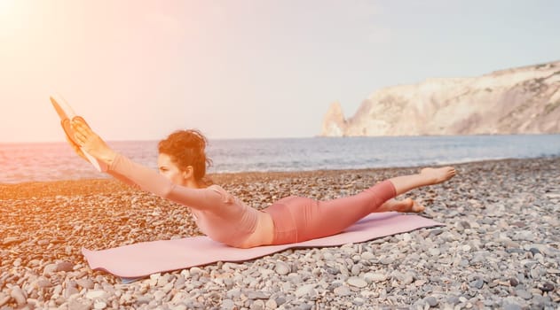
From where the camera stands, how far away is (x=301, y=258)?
472 cm

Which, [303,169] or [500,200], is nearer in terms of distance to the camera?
[500,200]

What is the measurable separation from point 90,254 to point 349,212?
8.75 feet

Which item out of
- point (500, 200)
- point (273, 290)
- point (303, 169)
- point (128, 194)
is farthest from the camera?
point (303, 169)

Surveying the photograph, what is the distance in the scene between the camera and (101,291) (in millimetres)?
3859

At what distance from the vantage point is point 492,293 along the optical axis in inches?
149

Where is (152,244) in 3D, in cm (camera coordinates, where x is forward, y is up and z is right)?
(540, -96, -136)

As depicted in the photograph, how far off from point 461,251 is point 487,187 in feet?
22.4

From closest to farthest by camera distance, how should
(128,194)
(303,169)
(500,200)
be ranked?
(500,200) < (128,194) < (303,169)

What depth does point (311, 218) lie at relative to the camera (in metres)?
5.21

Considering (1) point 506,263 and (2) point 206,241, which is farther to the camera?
(2) point 206,241

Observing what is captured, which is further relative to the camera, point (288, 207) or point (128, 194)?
point (128, 194)

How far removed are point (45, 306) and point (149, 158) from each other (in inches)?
1297

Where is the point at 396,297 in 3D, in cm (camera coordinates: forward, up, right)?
(376, -106, 86)

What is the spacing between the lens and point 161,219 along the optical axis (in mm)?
7227

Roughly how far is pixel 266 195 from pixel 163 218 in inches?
124

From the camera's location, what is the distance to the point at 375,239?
540 cm

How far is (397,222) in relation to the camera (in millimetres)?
6117

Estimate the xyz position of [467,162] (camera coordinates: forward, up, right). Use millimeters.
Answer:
(26219, -390, 9688)

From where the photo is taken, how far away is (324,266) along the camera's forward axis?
14.6 ft

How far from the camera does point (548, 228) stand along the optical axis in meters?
6.04

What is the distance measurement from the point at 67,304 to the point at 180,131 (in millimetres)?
1744

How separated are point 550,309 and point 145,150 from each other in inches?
2028
